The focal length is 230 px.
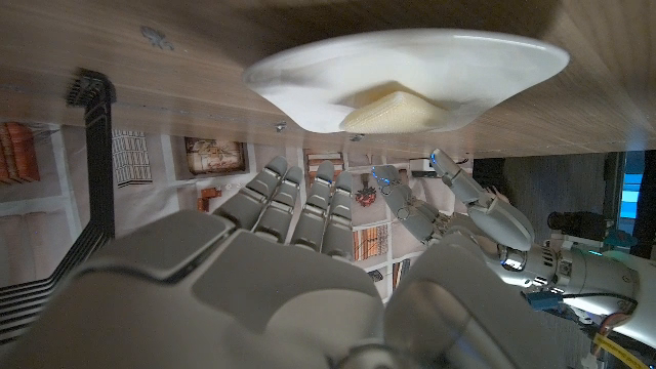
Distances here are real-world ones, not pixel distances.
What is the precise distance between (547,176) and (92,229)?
7.710ft

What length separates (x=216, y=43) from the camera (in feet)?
0.504

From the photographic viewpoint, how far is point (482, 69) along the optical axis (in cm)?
14.4

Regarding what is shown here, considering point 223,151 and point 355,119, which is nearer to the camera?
point 355,119

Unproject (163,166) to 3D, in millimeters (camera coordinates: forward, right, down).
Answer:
(550, -407, -58)

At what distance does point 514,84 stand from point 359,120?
12.4 cm

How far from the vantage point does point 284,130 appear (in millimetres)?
440

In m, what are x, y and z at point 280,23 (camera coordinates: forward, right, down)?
(0.132, -0.030, -0.090)

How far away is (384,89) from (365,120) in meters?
0.042

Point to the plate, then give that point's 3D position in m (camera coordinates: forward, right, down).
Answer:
(410,55), at (0.137, 0.047, -0.076)

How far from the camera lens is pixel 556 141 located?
0.497 m

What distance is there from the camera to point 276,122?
1.258 ft

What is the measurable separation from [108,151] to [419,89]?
12.22 inches

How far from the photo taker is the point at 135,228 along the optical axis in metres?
0.533

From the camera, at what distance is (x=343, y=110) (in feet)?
0.810

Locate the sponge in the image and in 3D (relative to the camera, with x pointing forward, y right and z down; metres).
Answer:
(395, 111), at (0.208, 0.058, -0.069)

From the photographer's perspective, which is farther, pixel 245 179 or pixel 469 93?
pixel 245 179

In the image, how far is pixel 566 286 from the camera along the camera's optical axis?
0.744 ft
